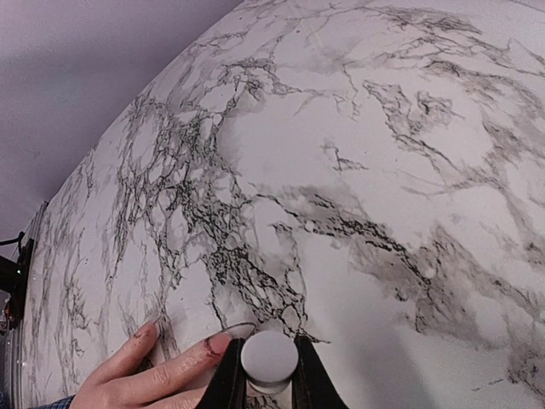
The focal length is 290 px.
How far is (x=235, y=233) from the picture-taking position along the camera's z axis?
179 millimetres

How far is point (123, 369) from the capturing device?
0.151m

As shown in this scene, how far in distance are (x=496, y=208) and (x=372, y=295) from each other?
0.069 metres

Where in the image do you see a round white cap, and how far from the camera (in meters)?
(270, 359), 0.074 meters

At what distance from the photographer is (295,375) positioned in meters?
0.069

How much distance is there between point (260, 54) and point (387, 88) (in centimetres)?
16.7

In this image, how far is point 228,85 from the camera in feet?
0.943

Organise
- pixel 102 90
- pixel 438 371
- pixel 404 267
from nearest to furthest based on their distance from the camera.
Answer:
pixel 438 371, pixel 404 267, pixel 102 90

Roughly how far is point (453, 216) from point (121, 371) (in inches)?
8.11

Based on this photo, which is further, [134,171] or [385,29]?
[134,171]

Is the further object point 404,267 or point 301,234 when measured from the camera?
point 301,234

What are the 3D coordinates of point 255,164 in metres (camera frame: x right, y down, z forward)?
(-0.006, -0.026, 0.200)

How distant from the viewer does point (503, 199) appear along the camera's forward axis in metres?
0.101

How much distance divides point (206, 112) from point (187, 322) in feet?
0.662

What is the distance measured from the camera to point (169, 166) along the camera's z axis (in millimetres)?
268

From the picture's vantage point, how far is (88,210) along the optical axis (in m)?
0.343

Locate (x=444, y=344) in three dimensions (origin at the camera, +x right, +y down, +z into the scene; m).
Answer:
(0.070, 0.055, 0.090)

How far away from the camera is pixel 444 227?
11.3cm
